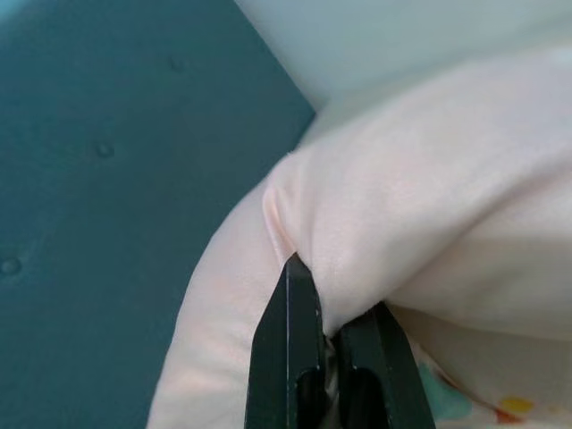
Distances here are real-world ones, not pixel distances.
Prompt: distance pixel 505,287 and pixel 483,362
Response: Just about 0.04 m.

Prompt: Can you tell if pixel 483,362 is closer to the camera than pixel 297,49?
Response: yes

Prompt: Can you tell how far pixel 198,372 is from the camera?
Response: Roughly 0.12 m.

Prompt: In the actual world, pixel 297,49 is how far from pixel 469,139?
Response: Close to 0.82 m.

Prompt: closer to camera: pixel 193,396 or pixel 469,139?
Response: Looks like pixel 469,139.

Prompt: camera to pixel 351,362 distance pls
Response: Pixel 351,362 sits about 0.07 m away.

